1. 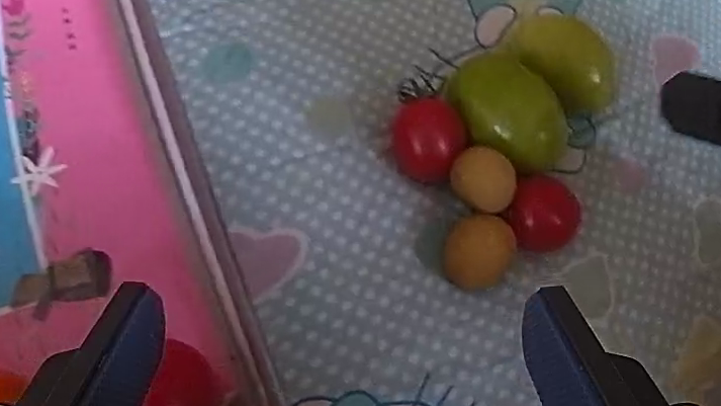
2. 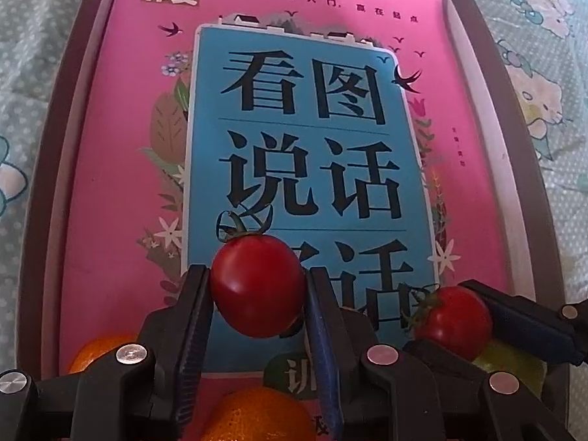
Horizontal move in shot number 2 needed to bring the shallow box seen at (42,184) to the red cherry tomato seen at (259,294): right.
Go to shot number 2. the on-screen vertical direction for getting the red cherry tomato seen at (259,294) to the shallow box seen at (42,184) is up
